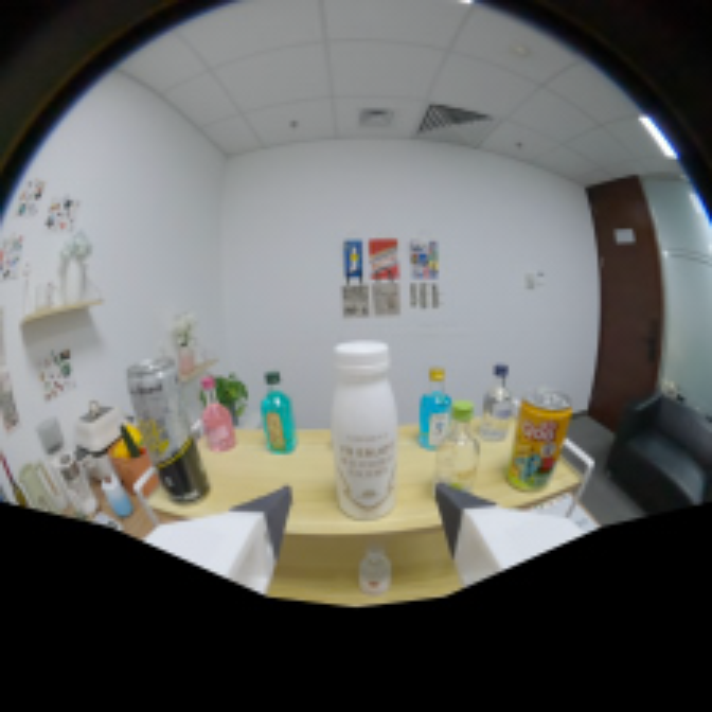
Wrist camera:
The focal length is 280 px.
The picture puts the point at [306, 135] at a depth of 159 centimetres.
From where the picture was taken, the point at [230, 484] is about 26 centimetres away.
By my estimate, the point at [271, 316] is 200 centimetres from the camera.
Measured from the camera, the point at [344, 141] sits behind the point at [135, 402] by 151 centimetres.
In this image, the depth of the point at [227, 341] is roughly 204 centimetres.
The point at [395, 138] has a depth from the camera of 169 centimetres.
